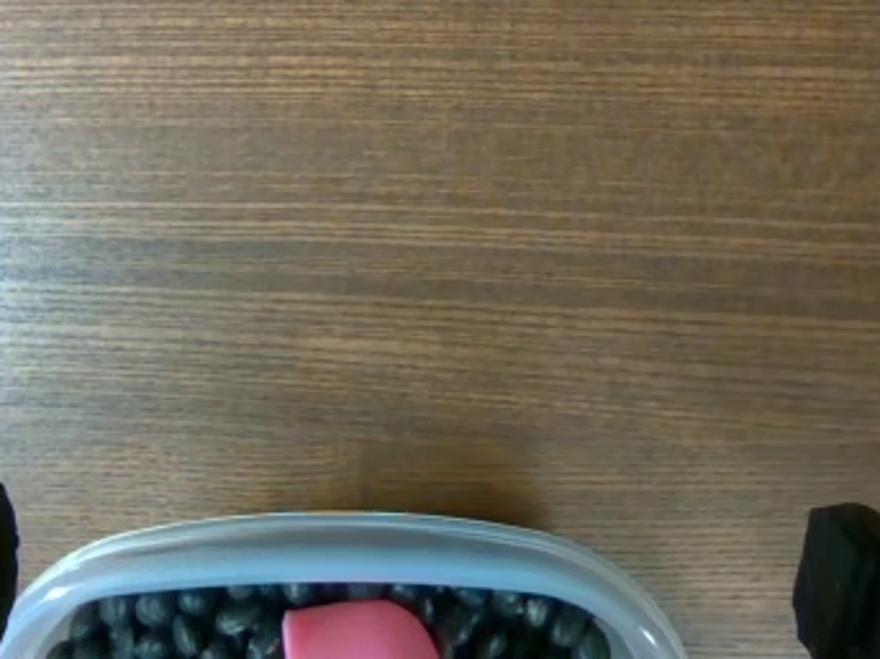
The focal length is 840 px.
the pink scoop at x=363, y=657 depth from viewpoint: 0.188 m
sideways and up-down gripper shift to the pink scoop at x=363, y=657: Left 0.013 m, then down 0.094 m
